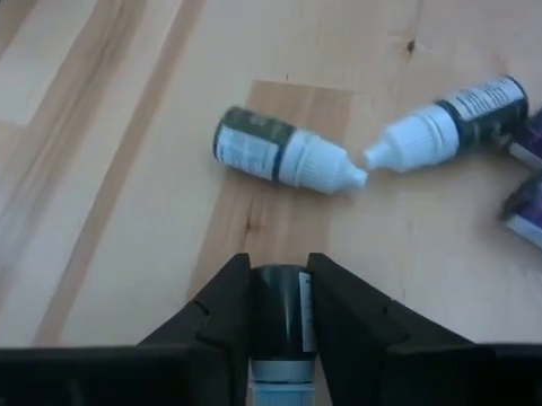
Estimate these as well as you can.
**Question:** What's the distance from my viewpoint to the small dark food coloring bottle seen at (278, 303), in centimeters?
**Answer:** approx. 9.2 centimeters

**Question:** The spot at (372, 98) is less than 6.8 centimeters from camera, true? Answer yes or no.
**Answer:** no

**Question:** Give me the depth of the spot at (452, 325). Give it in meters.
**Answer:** approx. 0.106 meters

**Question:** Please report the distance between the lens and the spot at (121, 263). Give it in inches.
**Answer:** approx. 4.6 inches

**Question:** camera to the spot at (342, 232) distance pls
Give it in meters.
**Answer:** approx. 0.117 meters

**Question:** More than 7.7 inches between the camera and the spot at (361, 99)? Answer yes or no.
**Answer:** no

